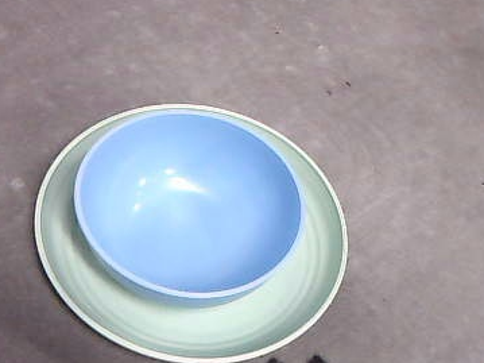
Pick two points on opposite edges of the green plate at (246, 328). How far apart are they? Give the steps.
Actual size ≈ 20.2 cm
Edge pixels: (35, 234), (345, 234)
Apparent size = 345 − 35 = 310 px
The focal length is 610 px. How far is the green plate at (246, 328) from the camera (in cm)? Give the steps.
Distance = focal length × actual size / apparent size = 610 × 20.2 / 310 = 39.7 cm
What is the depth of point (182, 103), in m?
0.483
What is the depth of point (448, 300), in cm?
44.4
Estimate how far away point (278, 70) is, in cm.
53.2
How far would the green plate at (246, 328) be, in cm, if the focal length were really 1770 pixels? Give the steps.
Distance = focal length × actual size / apparent size = 1770 × 20.2 / 310 = 115.3 cm
